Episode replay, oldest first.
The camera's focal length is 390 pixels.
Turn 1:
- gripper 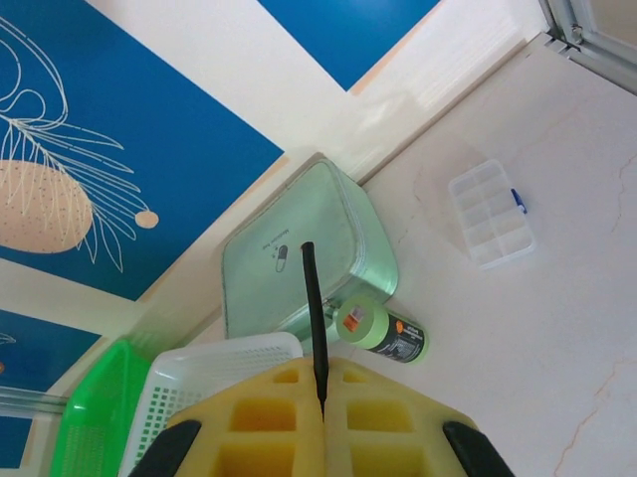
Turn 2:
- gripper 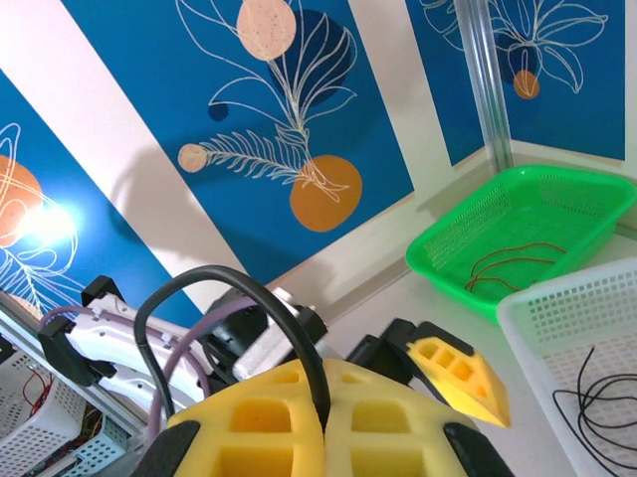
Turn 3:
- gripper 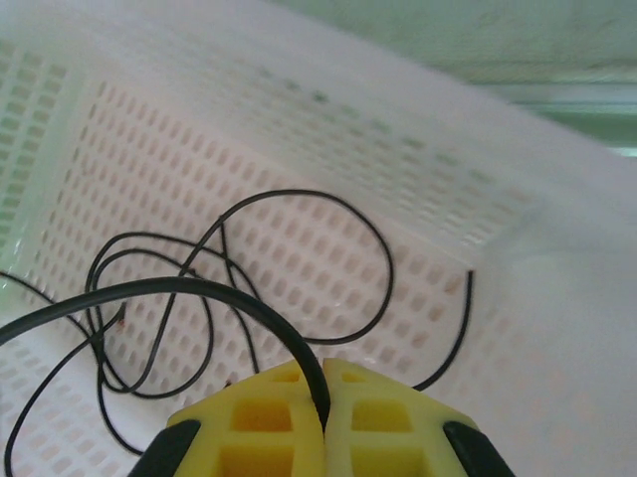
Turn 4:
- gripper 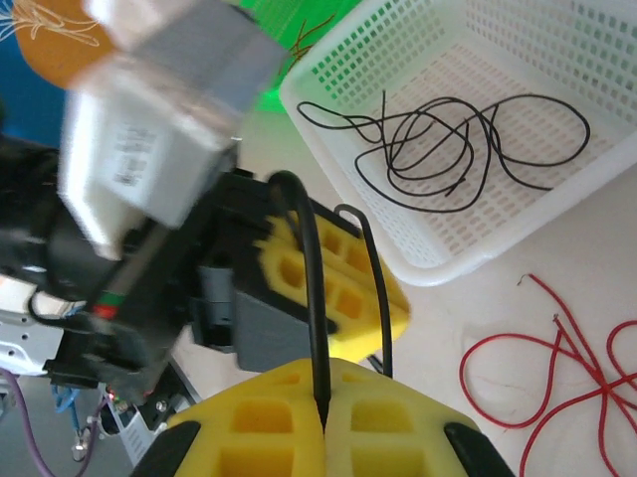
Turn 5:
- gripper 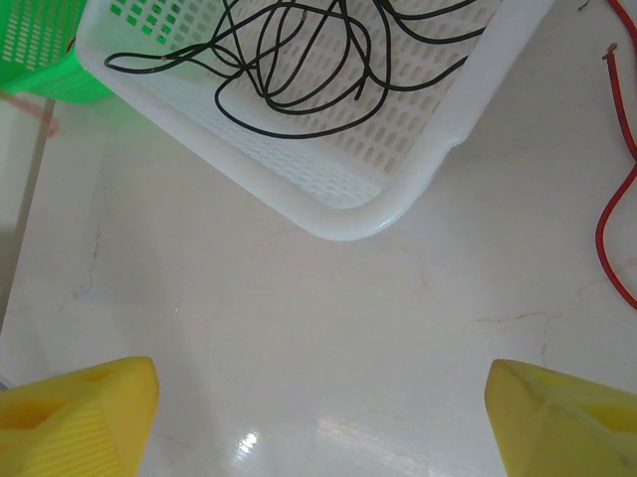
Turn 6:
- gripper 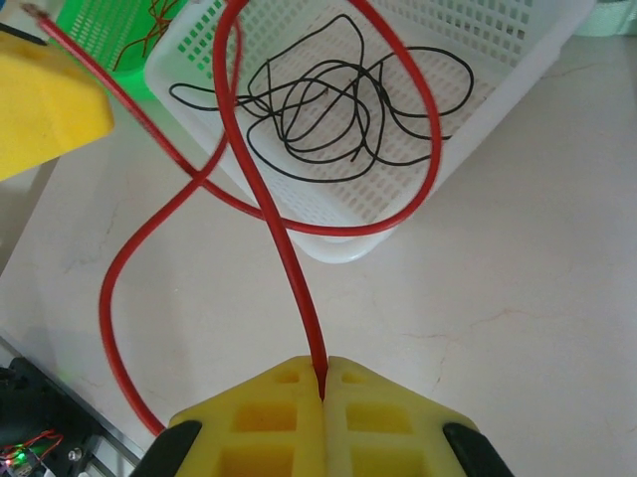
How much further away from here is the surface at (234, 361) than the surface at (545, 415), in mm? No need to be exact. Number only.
119

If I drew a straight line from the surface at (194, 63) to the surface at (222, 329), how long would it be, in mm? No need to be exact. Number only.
302

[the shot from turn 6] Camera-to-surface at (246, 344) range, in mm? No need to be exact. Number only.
393

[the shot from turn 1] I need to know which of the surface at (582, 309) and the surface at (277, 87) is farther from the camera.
surface at (277, 87)

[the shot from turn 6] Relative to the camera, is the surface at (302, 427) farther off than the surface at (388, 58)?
nope

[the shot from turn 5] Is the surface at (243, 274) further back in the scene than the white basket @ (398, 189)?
yep

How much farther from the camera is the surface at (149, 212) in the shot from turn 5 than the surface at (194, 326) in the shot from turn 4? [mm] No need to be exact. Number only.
259

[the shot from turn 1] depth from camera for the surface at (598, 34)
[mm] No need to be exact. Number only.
480

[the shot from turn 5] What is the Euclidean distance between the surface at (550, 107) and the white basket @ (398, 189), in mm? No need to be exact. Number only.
138

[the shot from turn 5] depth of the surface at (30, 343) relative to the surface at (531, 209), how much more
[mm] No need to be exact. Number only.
281

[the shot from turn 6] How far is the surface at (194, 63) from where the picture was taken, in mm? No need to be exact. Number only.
446

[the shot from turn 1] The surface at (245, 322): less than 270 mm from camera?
nope

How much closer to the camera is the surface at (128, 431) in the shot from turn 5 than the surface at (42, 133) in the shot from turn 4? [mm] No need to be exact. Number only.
551

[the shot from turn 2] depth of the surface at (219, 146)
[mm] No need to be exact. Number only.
697

